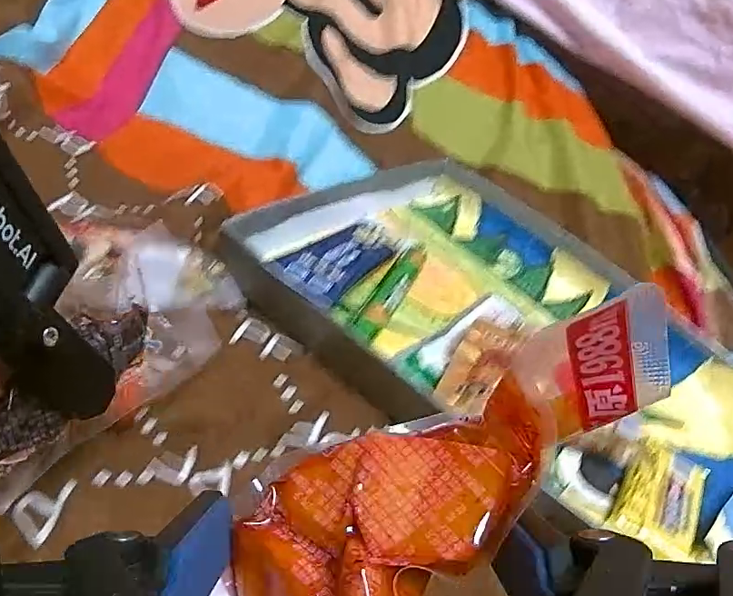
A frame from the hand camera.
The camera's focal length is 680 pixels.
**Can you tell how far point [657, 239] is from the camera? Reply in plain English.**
From the viewpoint of this photo, point [657, 239] is 0.596 m away.

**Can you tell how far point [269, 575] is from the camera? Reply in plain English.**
From the viewpoint of this photo, point [269, 575] is 0.120 m away.

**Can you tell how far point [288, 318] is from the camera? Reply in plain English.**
From the viewpoint of this photo, point [288, 318] is 0.364 m away.

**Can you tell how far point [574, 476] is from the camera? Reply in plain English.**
From the viewpoint of this photo, point [574, 476] is 0.355 m away.

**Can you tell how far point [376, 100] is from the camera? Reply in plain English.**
From the viewpoint of this photo, point [376, 100] is 0.567 m away.

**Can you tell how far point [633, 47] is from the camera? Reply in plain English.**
From the viewpoint of this photo, point [633, 47] is 0.654 m away.

